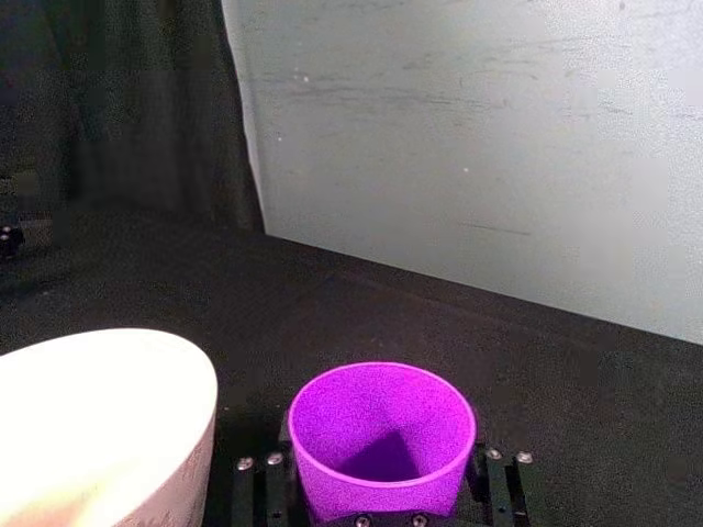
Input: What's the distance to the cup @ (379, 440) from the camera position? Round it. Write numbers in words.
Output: sixteen centimetres
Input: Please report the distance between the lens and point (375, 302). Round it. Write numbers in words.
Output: thirty-nine centimetres
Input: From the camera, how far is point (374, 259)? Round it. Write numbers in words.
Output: eighty-six centimetres
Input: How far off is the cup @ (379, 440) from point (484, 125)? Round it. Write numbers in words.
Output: fifty-eight centimetres
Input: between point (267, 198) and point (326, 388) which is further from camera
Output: point (267, 198)
